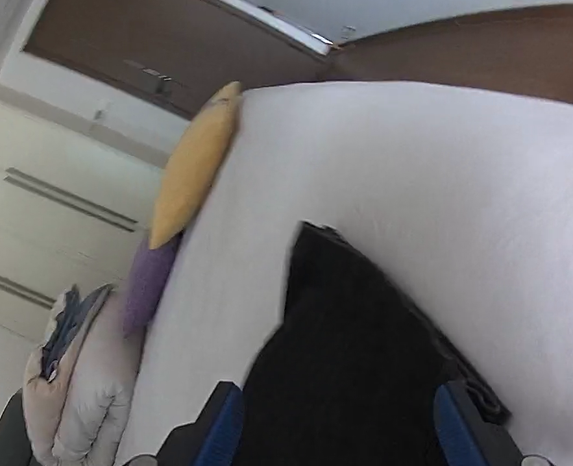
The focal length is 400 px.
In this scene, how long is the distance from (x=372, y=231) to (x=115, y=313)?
66.03 inches

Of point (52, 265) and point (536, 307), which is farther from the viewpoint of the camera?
point (52, 265)

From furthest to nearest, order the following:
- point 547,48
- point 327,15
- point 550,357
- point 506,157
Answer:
1. point 327,15
2. point 547,48
3. point 506,157
4. point 550,357

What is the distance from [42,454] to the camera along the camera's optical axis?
4.575 feet

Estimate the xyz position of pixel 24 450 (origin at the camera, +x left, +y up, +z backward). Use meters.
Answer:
(1.859, -1.375, -2.030)

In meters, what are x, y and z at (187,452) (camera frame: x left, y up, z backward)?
(0.024, -0.049, -0.080)

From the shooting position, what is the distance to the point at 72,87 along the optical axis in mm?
3389

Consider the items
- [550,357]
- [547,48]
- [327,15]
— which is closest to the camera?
[550,357]

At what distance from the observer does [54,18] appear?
313.3cm

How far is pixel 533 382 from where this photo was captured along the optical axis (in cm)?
17.7

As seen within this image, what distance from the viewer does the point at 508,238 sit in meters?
0.23

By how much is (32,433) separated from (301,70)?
3641 millimetres

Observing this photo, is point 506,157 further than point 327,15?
No

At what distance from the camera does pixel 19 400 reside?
2.46 m

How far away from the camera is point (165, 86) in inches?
141.47

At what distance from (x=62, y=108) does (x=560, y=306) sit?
4207 mm

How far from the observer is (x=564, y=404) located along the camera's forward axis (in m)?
0.15

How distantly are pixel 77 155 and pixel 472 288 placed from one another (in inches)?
132.20

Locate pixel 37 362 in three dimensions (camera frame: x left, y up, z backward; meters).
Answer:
(1.069, -0.496, -1.399)

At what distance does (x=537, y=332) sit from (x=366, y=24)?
2966 millimetres

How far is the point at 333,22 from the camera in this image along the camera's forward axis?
2.95 m

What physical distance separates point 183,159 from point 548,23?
1.49 m
